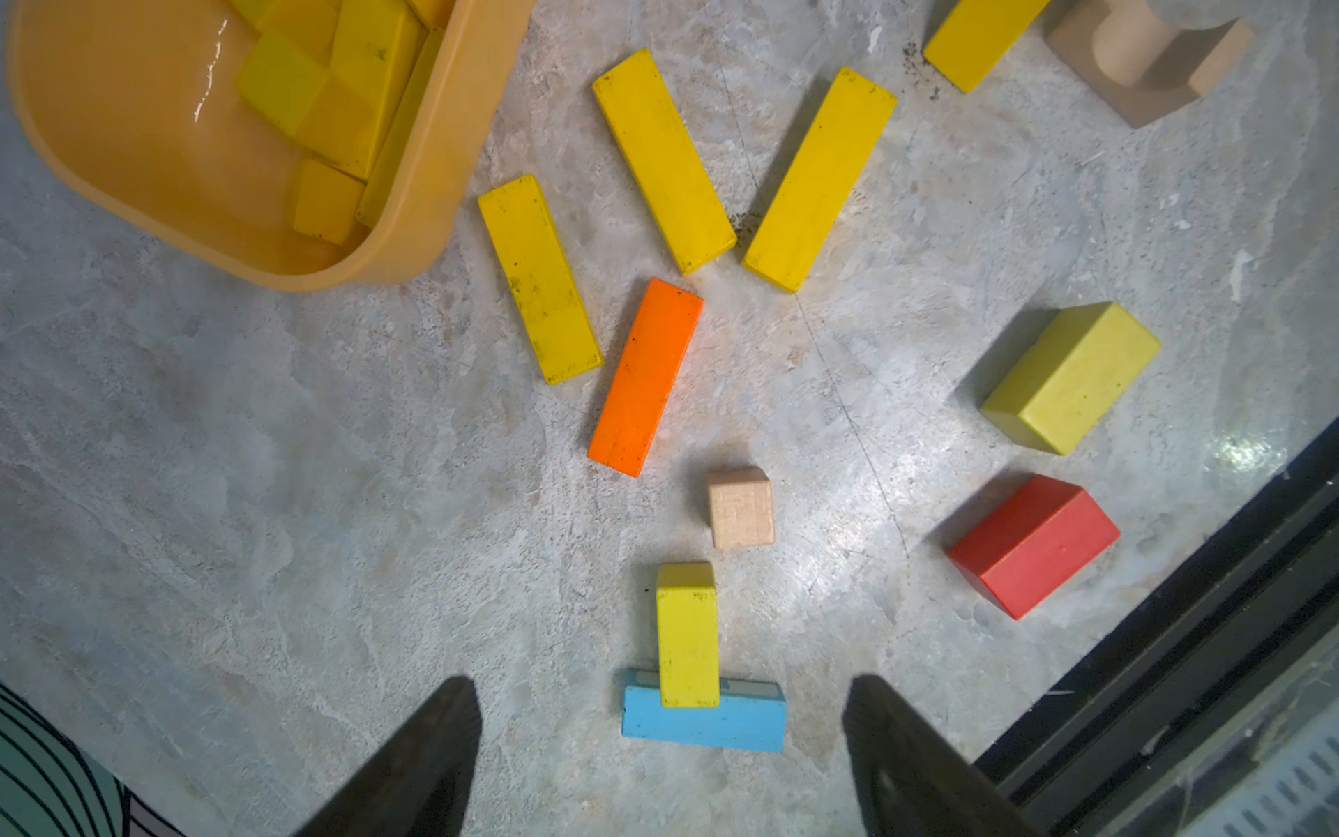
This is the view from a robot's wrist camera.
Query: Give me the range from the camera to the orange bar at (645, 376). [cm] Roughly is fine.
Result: Around 23 cm.
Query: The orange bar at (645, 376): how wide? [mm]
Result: 28 mm or so.
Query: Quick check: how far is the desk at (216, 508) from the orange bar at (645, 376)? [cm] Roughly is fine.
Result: Best guess: 25 cm.
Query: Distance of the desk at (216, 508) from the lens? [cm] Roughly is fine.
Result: Depth: 26 cm.
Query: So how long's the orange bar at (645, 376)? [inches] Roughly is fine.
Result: My estimate is 3 in.
